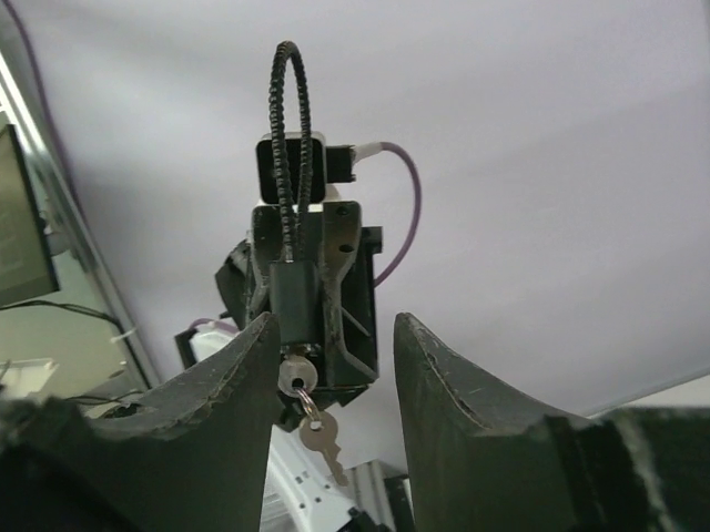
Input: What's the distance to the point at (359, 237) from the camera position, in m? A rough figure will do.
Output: It's about 0.25 m away.
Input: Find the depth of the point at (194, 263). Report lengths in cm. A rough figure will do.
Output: It's roughly 74 cm from the lens.
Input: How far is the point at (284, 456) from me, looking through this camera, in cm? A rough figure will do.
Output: 54 cm, roughly.
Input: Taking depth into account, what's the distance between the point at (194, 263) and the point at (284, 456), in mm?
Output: Close to 349 mm.
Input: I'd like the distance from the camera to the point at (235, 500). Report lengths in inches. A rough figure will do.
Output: It's 3 in away.
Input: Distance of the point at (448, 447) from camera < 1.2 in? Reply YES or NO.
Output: NO
